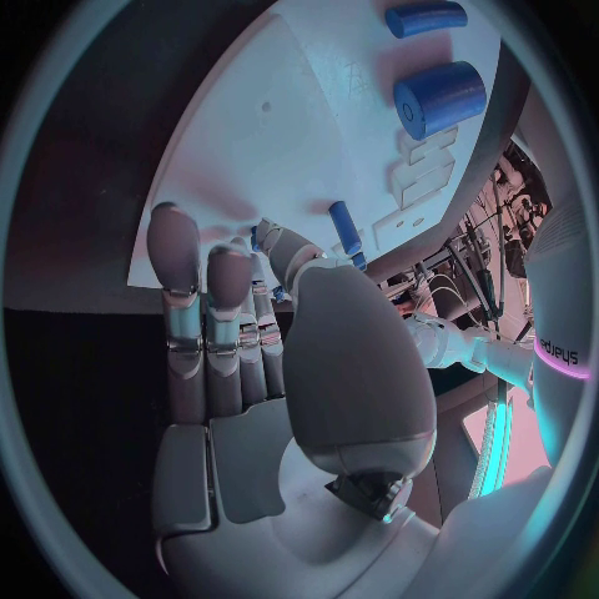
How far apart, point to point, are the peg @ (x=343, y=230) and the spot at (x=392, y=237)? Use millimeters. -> 192 millimeters
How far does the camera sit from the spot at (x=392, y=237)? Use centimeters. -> 26.5 centimeters
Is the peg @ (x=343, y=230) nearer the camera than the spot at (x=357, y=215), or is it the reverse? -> The peg @ (x=343, y=230)
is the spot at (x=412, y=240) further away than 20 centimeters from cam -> Yes
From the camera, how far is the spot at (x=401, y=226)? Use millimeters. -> 230 millimeters
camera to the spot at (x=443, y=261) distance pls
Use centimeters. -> 112.8 centimeters
